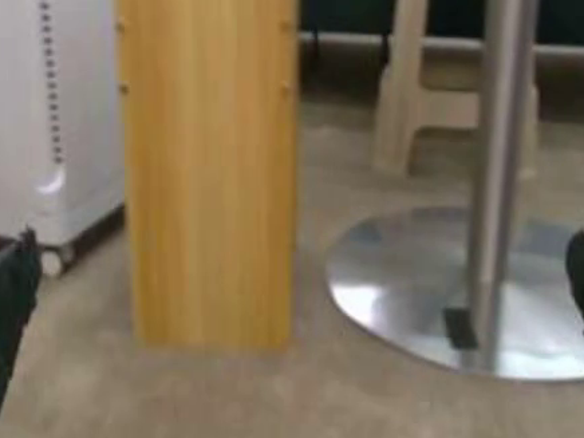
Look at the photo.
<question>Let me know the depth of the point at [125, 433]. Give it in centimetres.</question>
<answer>About 80.7 centimetres</answer>
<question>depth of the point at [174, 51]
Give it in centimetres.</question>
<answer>About 86.9 centimetres</answer>
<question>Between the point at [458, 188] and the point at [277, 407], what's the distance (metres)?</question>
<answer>About 0.851 metres</answer>
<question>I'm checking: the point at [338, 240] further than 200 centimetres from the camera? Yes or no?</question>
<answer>No</answer>
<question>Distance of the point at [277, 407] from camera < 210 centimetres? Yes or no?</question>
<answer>Yes</answer>
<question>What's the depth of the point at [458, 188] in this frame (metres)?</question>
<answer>About 1.564 metres</answer>
